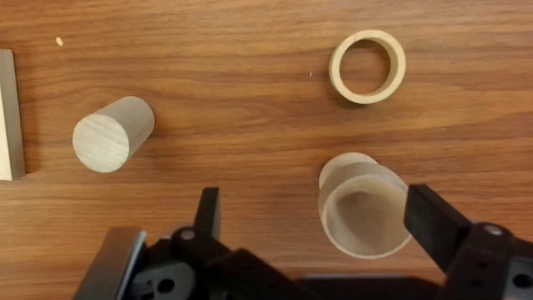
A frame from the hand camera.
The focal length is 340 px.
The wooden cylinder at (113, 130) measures 3 centimetres across.
